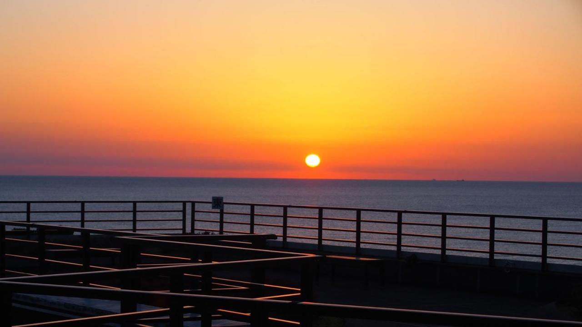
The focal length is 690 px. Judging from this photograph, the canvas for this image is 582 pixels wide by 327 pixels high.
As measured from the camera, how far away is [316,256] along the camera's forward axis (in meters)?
5.62

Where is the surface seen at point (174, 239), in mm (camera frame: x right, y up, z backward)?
(-1116, -724, -6602)

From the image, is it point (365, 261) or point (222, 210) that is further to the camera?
point (222, 210)

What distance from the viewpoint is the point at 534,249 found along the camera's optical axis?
61594mm

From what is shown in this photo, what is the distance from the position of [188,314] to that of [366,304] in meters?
3.93

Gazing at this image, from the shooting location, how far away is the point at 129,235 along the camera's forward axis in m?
7.23

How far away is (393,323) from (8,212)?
12636 mm

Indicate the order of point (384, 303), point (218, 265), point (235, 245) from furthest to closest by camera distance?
point (384, 303), point (235, 245), point (218, 265)

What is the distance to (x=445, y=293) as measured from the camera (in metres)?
12.6

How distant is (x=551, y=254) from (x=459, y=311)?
4687 centimetres

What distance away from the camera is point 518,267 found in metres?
12.5

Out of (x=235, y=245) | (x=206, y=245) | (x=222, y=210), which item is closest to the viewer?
(x=206, y=245)

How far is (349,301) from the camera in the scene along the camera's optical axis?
1143 cm

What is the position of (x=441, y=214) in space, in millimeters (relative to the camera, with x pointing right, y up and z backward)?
(2874, -967, -13156)

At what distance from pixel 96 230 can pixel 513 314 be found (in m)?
6.32

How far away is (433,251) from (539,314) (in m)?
50.7

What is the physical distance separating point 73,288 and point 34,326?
77cm

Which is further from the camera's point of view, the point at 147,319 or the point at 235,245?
the point at 235,245

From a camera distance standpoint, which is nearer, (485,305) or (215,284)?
(215,284)

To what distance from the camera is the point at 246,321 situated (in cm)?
541

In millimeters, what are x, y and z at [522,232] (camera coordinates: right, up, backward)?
(26494, -7893, -79062)

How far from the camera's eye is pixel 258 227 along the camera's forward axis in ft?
255

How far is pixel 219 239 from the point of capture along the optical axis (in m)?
7.16
